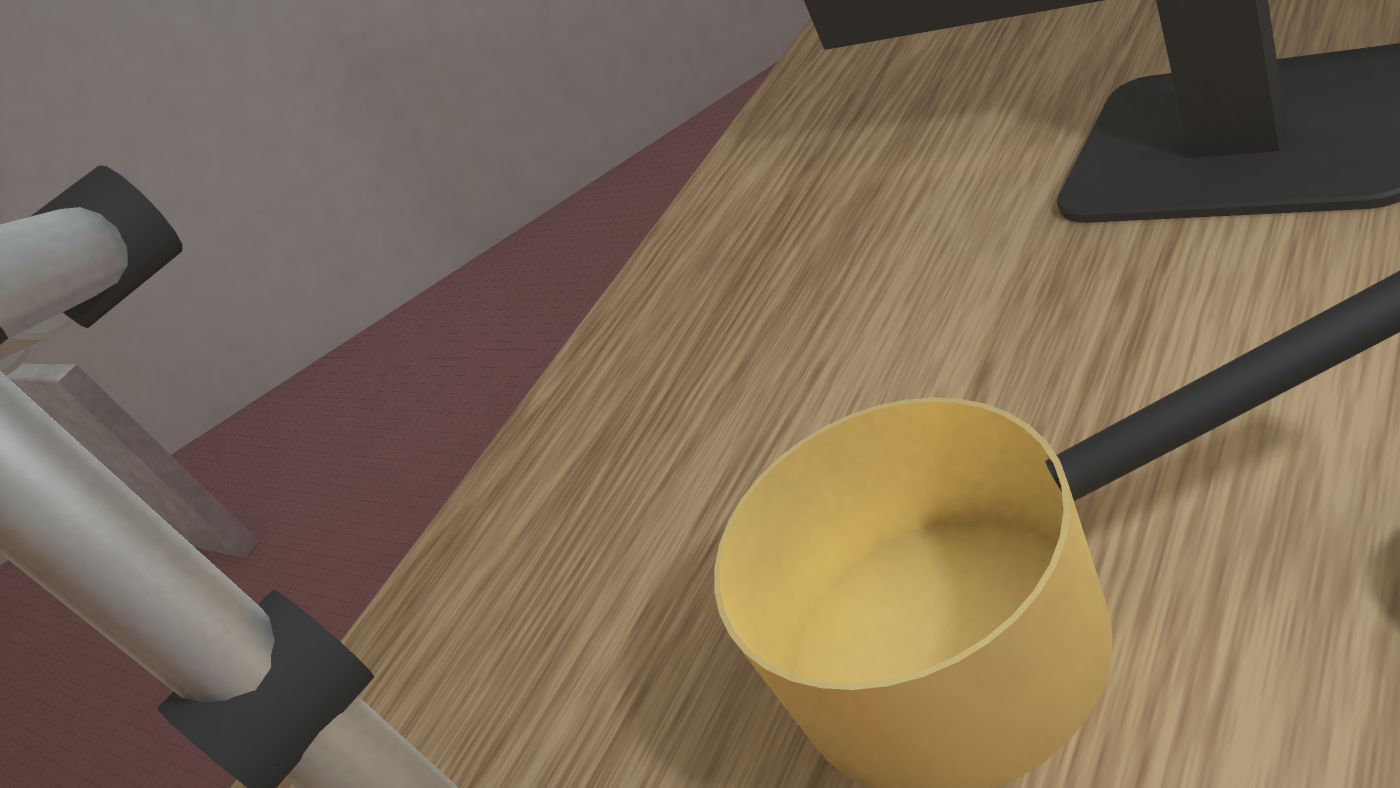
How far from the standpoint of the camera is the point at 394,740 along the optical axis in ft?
1.597

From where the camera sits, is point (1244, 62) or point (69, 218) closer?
point (69, 218)

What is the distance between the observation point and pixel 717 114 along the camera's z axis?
3416mm

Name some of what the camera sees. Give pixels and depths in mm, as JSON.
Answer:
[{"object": "pot", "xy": [955, 555], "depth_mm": 597}]

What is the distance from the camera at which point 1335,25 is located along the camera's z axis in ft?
2.631

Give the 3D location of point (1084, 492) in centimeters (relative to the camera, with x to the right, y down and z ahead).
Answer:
(17.0, 4.4, 49.0)

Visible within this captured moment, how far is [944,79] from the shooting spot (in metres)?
1.005

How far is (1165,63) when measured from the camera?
0.864m

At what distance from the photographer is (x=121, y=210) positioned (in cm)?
54.8

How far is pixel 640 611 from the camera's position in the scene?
2.226 ft

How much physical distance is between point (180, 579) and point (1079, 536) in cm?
36.4

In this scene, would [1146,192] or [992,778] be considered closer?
[992,778]

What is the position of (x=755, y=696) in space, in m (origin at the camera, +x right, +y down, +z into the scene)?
(0.030, 0.162, 0.593)

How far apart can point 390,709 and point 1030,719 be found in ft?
1.385

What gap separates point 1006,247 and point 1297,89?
21.7cm

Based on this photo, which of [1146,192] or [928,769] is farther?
[1146,192]

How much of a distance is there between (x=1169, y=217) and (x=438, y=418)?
230.3 centimetres

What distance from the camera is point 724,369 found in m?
0.826
